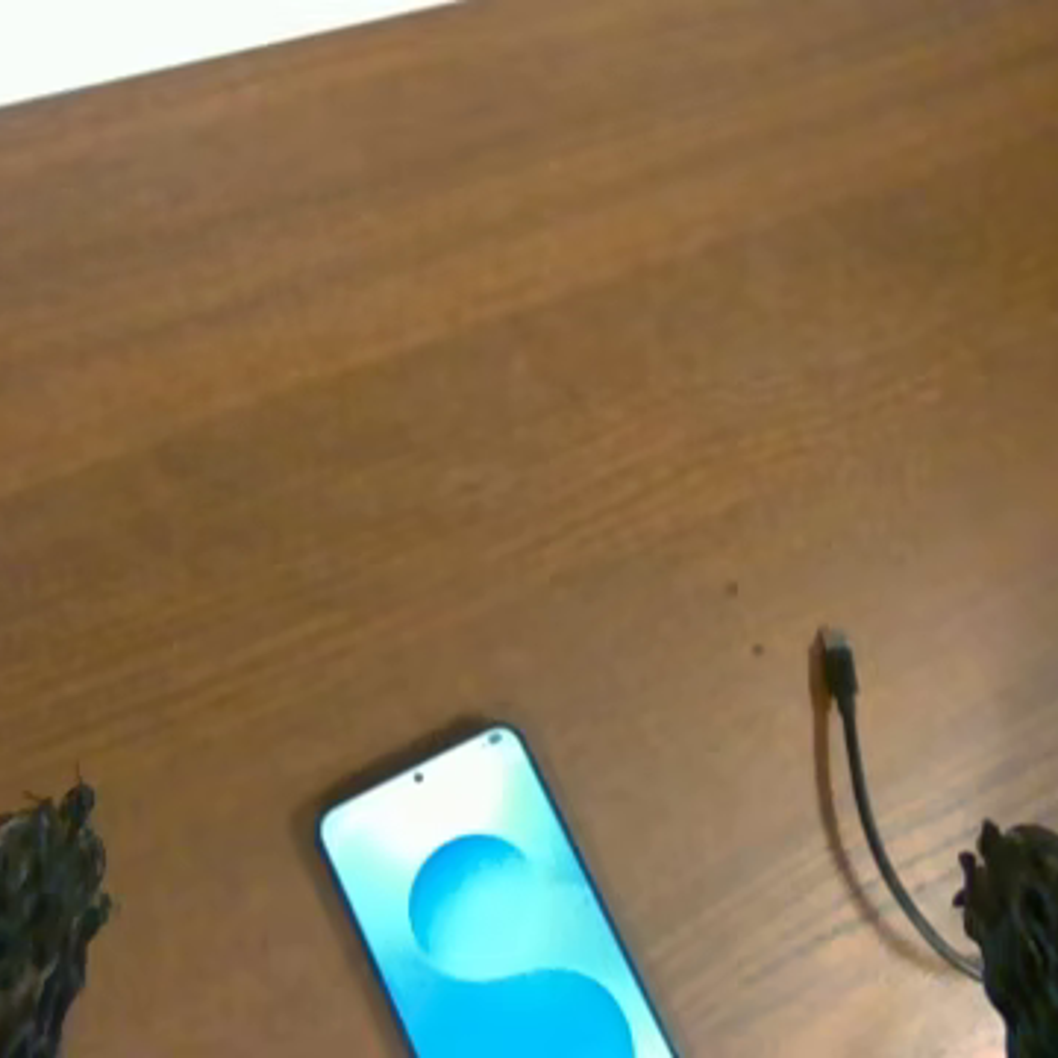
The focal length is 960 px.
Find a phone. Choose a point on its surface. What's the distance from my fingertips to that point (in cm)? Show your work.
Where the fingertips would meet: pixel (542, 869), depth: about 9.5 cm
Phone: pixel (480, 915), depth: about 30.7 cm
Ahead = object depth - fingertip depth = 30.7 - 9.5 = 21.2 cm
Right of the fingertips: about -2.2 cm
Down from the fingertips: about 9.0 cm
Total distance = sqrt(ahead^2 + right^2 + down^2) = sqrt(21.2^2 + (-2.2)^2 + 9.0^2) = 23.1 cm
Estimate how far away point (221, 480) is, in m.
0.338
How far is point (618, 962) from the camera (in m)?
0.313
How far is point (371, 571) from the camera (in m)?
0.340
